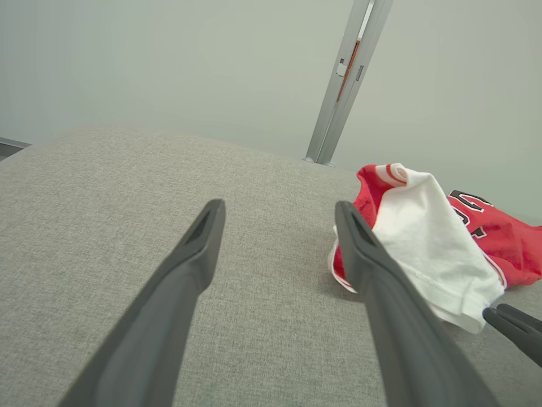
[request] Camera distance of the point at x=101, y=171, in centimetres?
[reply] approx. 30.5 centimetres
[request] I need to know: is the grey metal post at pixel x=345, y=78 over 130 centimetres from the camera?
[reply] no
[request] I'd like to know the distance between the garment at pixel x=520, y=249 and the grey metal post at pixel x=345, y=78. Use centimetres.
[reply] approx. 51.4 centimetres
